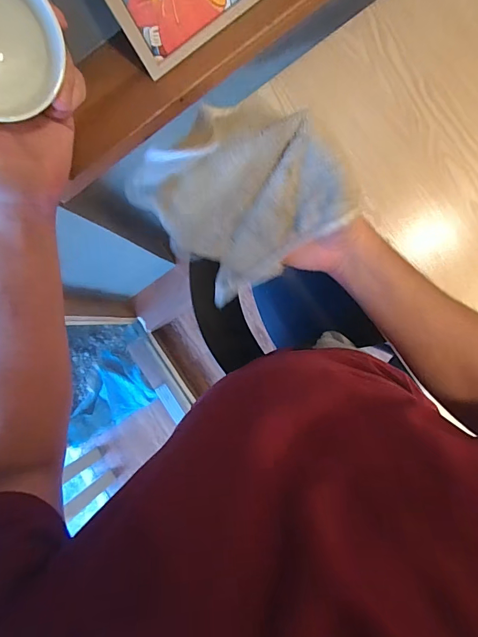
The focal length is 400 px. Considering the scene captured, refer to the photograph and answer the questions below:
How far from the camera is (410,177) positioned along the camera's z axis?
2.368 ft

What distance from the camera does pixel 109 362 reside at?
1.52 metres

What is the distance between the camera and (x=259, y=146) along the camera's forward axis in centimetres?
30.3

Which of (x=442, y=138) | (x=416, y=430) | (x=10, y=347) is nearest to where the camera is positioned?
(x=416, y=430)

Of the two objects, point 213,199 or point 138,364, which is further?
point 138,364

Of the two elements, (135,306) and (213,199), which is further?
(135,306)

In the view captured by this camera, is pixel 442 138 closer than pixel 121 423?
Yes

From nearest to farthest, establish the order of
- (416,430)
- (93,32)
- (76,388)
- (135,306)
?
(416,430) → (93,32) → (135,306) → (76,388)

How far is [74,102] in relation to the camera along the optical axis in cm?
27.1

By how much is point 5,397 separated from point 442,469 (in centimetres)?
31.0

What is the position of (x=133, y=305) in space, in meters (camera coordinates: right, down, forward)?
(-0.361, -0.045, 1.370)

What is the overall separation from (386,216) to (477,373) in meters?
0.46

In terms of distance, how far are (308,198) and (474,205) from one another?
52.2 cm

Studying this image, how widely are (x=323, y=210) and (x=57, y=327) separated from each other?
240mm

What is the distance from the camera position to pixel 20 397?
0.32 m

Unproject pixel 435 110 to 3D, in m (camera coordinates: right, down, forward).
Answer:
(0.353, -0.373, 0.720)

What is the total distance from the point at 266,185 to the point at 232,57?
1.167 feet

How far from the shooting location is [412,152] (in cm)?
71.9

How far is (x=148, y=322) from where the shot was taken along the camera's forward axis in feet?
4.62

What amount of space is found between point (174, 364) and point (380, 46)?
42.69 inches

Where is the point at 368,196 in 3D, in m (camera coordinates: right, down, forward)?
(0.236, -0.222, 0.733)

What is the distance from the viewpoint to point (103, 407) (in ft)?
4.93

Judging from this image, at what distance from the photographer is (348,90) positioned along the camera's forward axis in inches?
28.73
